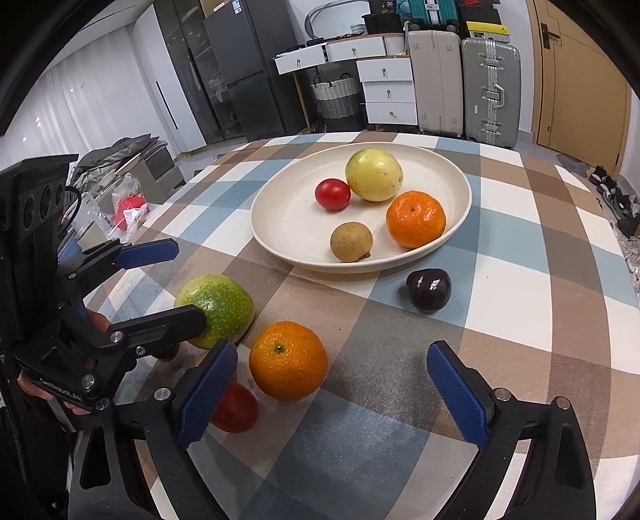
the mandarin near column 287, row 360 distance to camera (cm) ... 11
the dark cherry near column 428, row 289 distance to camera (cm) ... 13
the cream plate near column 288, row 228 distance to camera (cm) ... 22
